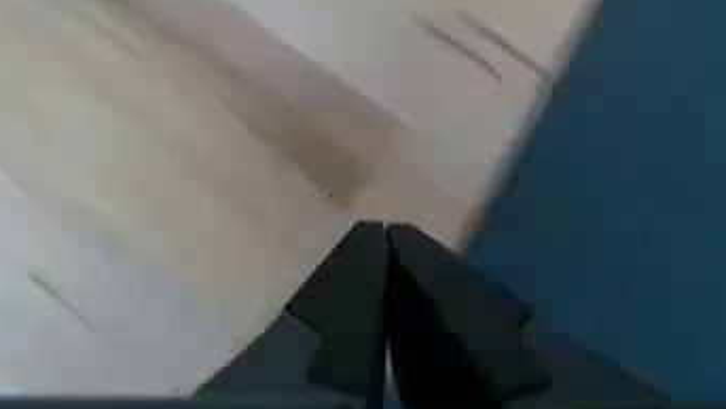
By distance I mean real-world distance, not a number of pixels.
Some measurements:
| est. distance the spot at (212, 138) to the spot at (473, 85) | 2 in |
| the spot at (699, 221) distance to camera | 5 in |
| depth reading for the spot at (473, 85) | 5 in |
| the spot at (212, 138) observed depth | 5 in |
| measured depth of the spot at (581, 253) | 5 in |
